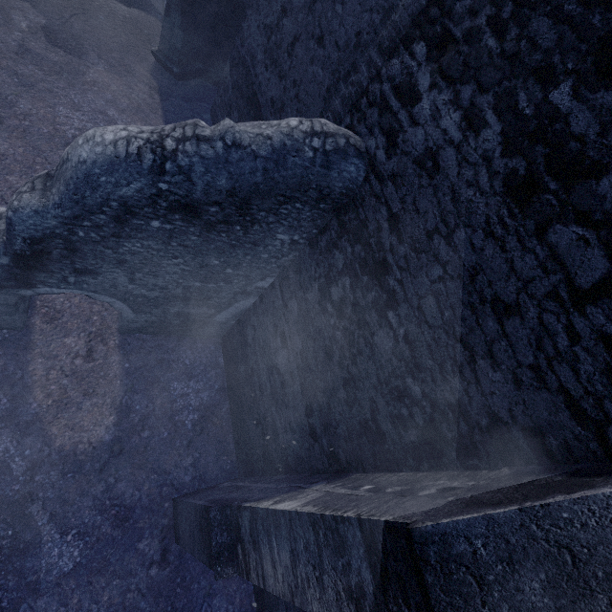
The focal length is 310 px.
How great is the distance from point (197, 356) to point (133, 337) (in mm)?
1189

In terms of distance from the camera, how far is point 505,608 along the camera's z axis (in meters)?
1.28

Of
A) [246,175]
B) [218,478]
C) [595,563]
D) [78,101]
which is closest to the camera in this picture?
[595,563]

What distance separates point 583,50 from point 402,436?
9.61ft

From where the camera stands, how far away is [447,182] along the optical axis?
2.46 meters

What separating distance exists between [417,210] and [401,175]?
414 millimetres

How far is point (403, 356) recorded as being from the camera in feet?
9.02

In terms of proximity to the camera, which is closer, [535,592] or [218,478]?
[535,592]

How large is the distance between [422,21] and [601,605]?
398 cm

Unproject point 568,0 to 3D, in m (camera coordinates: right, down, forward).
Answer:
(1.59, -1.86, 1.86)

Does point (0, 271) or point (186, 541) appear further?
point (186, 541)

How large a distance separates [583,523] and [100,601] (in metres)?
5.57

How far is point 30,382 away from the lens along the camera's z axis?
455 centimetres

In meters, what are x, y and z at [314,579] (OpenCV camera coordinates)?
(0.06, 1.88, 2.10)

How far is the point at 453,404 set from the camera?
236 cm

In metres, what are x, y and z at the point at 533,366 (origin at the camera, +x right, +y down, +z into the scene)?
(1.45, 0.39, 1.95)

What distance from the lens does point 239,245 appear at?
12.4 feet

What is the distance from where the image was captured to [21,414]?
4355 mm

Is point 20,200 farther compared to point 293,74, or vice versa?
point 293,74

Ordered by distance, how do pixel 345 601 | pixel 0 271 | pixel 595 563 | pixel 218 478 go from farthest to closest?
pixel 218 478
pixel 0 271
pixel 345 601
pixel 595 563

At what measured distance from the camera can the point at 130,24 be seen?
9.27 m

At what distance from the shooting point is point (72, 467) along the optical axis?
4410 mm

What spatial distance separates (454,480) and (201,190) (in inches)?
126
